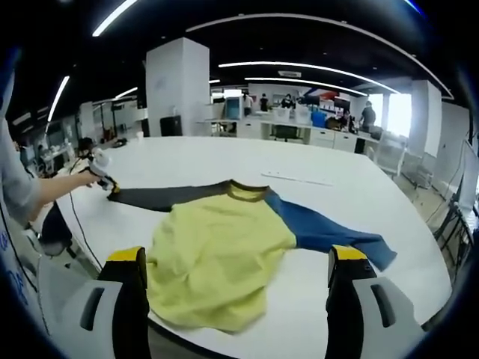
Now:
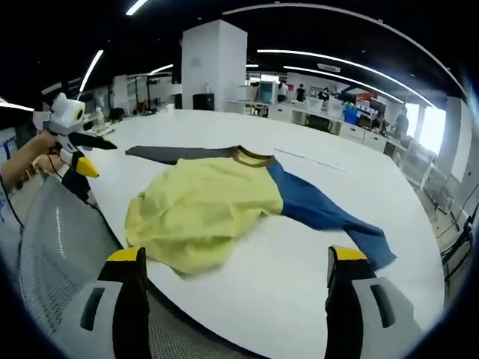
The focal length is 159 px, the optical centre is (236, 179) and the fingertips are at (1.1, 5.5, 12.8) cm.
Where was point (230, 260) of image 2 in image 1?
[268, 305]
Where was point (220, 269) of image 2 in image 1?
[263, 316]
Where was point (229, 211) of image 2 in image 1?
[256, 262]
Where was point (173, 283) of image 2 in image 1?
[225, 341]
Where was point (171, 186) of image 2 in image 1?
[181, 244]
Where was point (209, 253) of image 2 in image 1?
[249, 307]
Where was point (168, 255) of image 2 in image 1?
[211, 319]
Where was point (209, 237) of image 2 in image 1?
[247, 294]
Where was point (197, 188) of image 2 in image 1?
[208, 240]
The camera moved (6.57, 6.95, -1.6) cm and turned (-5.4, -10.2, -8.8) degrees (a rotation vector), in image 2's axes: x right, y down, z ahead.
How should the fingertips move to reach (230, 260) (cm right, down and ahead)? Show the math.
Same point in image 1: (268, 305)
Lens distortion: too large to triangulate
Depth ≈ 21.5 cm
Right of the camera ≈ -1.0 cm
Down from the camera ≈ 12.0 cm
From the fingertips = (right, down, depth) - fingertips = (-1.0, 12.0, 21.5) - (1.1, 5.5, 12.8) = (-2.1, 6.5, 8.7) cm
Between the fingers? no
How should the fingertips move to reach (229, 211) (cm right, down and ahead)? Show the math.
Same point in image 1: (256, 262)
Lens distortion: small
With the camera's turn undone = (256, 262) rotated by (5.4, 10.2, 8.8) degrees = (272, 250)
Parallax in x = 272 - 229 = 43 px
Pixels from centre = 272 - 236 = 36 px
Depth = (focal length × move right - pixels from centre × move ahead) / parallax = (159 × 6.57 - 36 × (-1.6)) / 43 = (1044.63 - (-57.6)) / 43 = 1102.23 / 43 = 25.6 cm
Right of the camera = (x - centre x) × depth / focal length = (229 - 236) × 25.6 / 159 = -1.1 cm
Down from the camera = (y - centre y) × depth / focal length = (211 - 179) × 25.6 / 159 = 5.2 cm
From the fingertips = (right, down, depth) - fingertips = (-1.1, 5.2, 25.6) - (1.1, 5.5, 12.8) = (-2.2, -0.3, 12.8) cm
Between the fingers? no
